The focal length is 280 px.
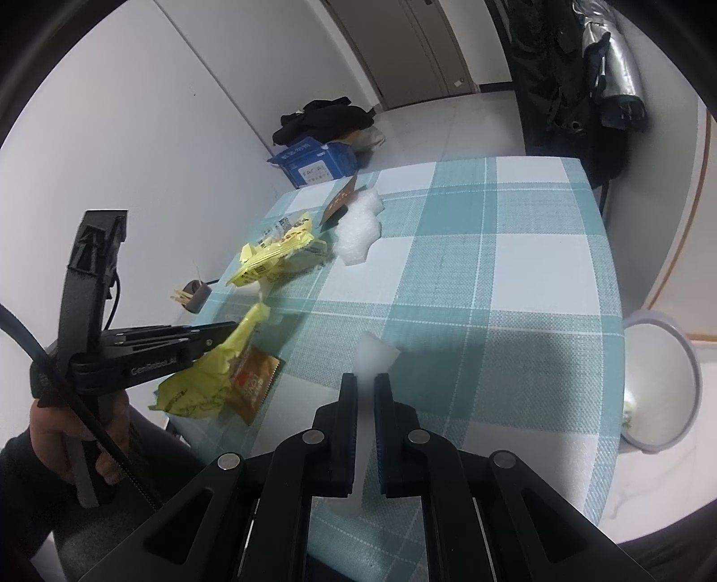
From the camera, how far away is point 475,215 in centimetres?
21.3

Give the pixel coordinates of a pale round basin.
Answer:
[662,385]

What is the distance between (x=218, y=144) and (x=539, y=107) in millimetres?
1174

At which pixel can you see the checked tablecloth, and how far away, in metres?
(514, 268), 0.170 metres

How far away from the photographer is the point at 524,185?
206 millimetres

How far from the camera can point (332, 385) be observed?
0.608 ft

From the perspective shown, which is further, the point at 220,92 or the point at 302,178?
the point at 302,178

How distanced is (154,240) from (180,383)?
910 millimetres

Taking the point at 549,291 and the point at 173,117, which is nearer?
the point at 549,291

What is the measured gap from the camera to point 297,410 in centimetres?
18.6

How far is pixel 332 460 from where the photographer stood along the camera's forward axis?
0.071 m

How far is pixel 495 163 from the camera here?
240mm

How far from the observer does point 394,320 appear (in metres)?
0.193

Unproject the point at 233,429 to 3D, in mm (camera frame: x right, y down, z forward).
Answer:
(-112, 102, 201)

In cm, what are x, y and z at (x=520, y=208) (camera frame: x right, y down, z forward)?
(13.1, -8.5, 19.4)

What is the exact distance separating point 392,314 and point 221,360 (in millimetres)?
129

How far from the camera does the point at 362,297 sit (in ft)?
0.719

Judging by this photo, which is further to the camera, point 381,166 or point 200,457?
point 381,166

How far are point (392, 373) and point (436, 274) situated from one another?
0.081m
